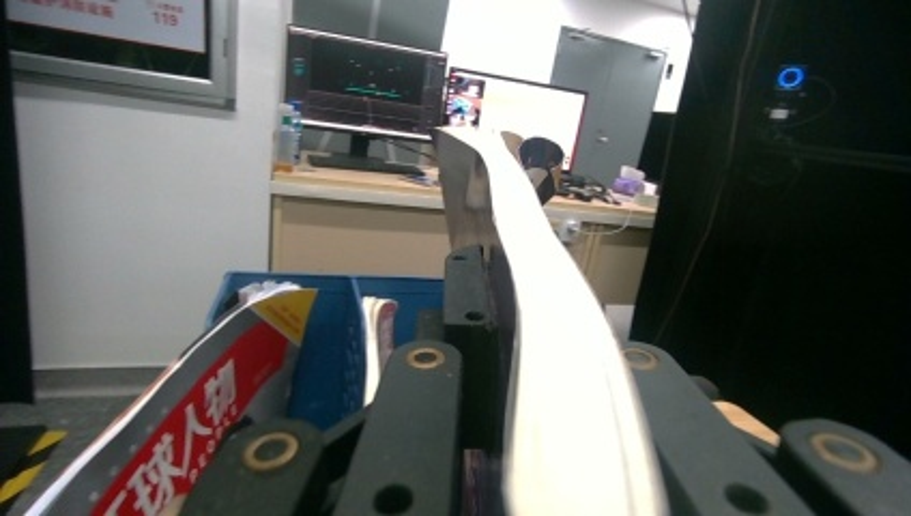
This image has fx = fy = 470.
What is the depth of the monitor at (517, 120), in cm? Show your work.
Actual span ~ 61.3 cm
Edge pixels: (444, 106), (579, 132)
Span in the image = sqrt((579 - 444)**2 + (132 - 106)**2) = 137 px
Distance = focal length * actual span / span in the image = 470 * 61.3 / 137 = 210.3 cm
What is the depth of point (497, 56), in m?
4.793
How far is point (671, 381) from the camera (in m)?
0.068
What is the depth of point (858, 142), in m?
1.288
